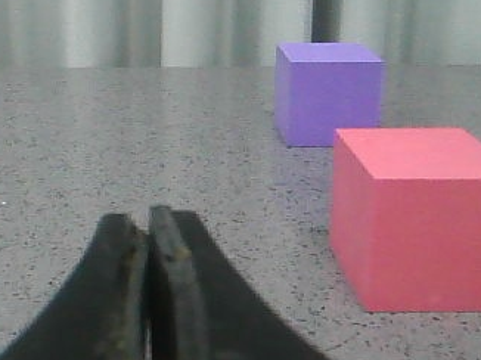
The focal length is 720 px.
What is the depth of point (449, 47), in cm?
73.7
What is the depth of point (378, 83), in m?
0.481
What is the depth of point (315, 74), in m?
0.480
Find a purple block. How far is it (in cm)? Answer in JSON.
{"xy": [329, 83], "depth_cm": 48.1}
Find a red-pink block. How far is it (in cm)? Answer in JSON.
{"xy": [428, 205], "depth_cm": 29.1}
